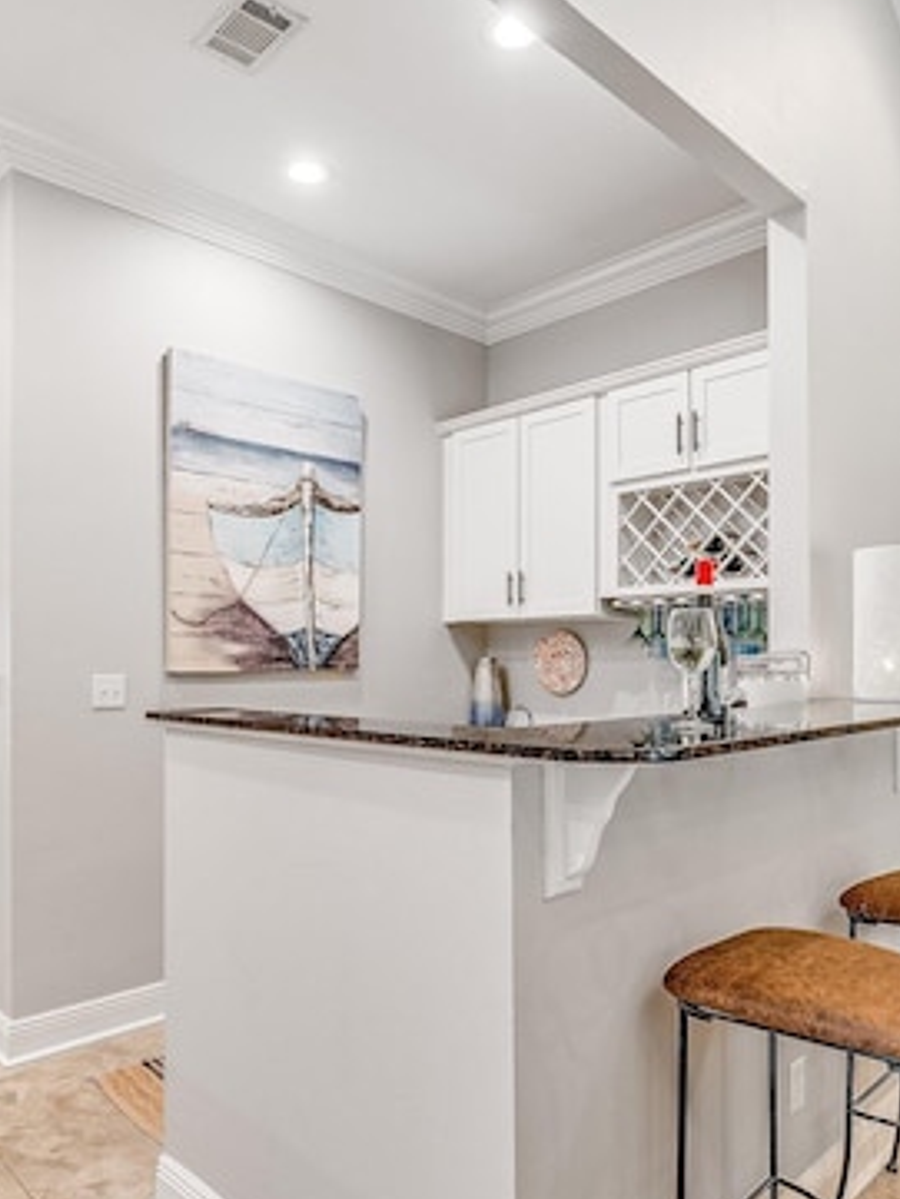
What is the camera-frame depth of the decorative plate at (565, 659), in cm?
427.0
